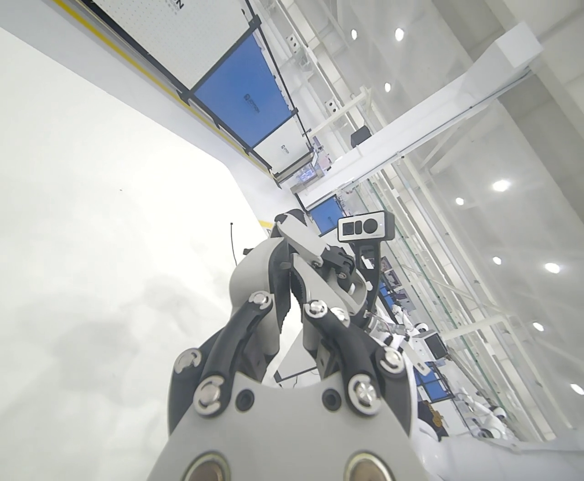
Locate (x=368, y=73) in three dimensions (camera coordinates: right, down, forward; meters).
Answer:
(1.728, -3.874, 4.368)

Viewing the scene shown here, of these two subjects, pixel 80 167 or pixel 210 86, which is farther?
pixel 210 86

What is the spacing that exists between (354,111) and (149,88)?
15.071 feet

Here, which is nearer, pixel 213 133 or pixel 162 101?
pixel 162 101

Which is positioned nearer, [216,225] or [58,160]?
[58,160]

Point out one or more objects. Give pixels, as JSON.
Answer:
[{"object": "thin black plastic zip tie", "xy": [232, 244]}]

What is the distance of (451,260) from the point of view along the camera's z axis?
14.537 ft

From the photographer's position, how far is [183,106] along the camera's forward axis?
1.954 m

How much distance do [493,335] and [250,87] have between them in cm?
621.4

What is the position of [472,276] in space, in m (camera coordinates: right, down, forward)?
(3.876, 0.474, 4.292)

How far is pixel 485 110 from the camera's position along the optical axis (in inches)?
109.27

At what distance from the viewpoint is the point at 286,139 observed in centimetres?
340.5

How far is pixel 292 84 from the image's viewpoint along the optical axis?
4.749 meters

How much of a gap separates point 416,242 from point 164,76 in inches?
215.05

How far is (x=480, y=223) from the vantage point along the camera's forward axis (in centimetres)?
375.4

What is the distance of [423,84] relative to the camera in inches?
132.65

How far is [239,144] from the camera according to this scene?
3.007m

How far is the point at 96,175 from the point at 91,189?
28mm
